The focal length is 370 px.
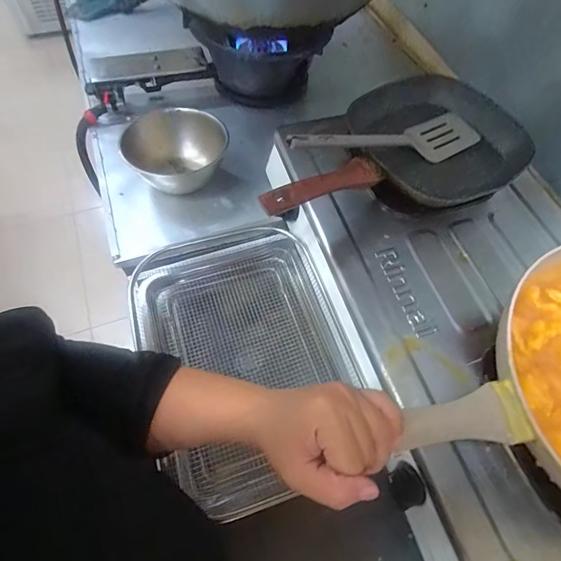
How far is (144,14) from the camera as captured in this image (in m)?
1.010

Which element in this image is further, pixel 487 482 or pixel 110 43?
pixel 110 43

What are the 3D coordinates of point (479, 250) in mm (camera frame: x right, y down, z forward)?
(283, -43, 526)

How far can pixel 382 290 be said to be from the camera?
1.622 ft

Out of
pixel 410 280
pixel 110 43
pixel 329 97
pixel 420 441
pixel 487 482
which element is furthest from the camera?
pixel 329 97

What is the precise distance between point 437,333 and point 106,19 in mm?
1130

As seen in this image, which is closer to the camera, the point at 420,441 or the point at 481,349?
the point at 420,441

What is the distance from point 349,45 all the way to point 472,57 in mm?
333

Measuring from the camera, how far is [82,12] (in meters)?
0.959

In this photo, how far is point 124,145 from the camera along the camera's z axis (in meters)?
0.710

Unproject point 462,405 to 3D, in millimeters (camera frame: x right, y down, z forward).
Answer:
(157, 108, 320)

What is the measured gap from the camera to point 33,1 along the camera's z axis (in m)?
1.993

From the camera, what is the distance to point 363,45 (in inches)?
41.84

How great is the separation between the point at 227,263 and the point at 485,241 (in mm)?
394

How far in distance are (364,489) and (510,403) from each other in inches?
6.61

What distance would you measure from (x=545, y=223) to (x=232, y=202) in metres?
0.496

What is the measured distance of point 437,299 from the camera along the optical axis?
1.588 ft

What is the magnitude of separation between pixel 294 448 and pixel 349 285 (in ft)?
0.917

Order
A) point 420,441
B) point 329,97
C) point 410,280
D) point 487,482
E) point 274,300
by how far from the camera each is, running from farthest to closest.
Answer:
point 329,97 → point 274,300 → point 410,280 → point 487,482 → point 420,441

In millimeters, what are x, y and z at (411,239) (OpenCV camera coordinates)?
(188, -59, 532)

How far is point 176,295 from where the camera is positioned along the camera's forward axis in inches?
23.57

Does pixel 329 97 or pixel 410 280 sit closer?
pixel 410 280

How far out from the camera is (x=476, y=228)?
1.777ft
